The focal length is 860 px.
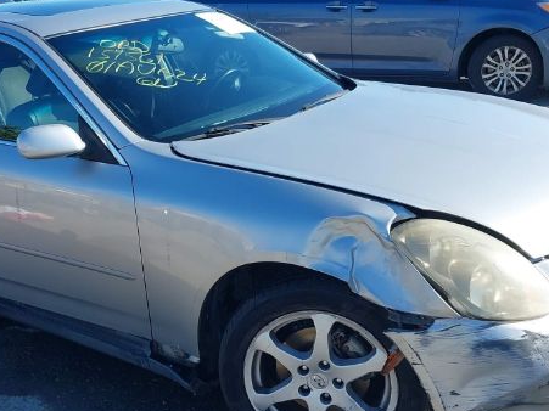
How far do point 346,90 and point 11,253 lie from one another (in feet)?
6.13

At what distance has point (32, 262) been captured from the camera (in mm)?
3802

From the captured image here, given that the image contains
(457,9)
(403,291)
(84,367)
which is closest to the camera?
(403,291)

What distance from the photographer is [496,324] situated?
278cm

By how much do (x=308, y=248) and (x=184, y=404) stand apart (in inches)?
46.1

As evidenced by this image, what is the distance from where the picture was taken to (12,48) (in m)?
3.96

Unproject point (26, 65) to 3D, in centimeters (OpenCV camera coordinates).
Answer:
(-115, -66, 391)

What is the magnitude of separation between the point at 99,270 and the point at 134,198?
1.30ft

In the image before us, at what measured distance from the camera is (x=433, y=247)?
2884 mm

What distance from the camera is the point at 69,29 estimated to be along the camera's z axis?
4.02 m

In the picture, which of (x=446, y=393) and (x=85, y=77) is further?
(x=85, y=77)

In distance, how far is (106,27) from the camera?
4.15 m

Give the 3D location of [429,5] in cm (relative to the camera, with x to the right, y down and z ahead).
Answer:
(161, -210, 921)

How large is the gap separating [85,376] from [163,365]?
71 centimetres

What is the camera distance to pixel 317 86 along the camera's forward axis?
4391 mm

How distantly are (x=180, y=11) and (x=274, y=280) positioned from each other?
196 cm

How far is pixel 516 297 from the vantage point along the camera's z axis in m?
2.82

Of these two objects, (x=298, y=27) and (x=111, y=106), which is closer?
(x=111, y=106)

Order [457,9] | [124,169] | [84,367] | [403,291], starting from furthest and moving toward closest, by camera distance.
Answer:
1. [457,9]
2. [84,367]
3. [124,169]
4. [403,291]

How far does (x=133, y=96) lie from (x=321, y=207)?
121 centimetres

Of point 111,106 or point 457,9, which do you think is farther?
point 457,9

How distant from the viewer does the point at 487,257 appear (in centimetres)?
286

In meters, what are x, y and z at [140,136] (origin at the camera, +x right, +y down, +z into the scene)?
(-0.56, -0.29, 3.55)
